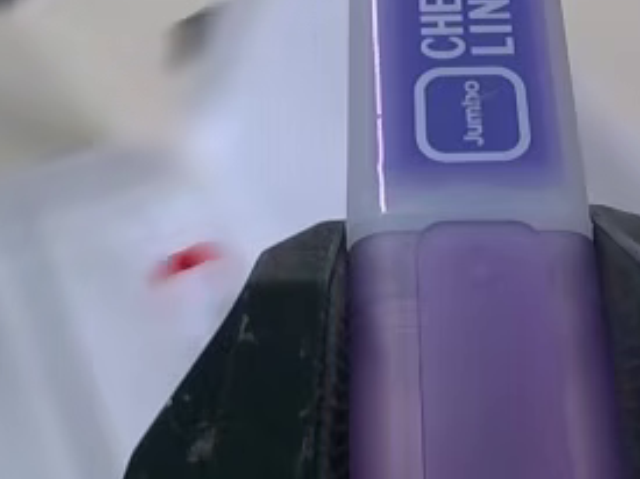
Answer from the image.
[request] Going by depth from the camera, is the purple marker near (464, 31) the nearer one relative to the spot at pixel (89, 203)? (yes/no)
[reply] Yes
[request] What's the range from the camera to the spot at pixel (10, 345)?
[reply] 24.1 cm
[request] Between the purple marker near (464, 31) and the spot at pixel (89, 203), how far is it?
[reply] 19.5 cm
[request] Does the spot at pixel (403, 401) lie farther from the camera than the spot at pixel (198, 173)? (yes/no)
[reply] No
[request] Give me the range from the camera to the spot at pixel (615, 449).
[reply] 8.1 cm
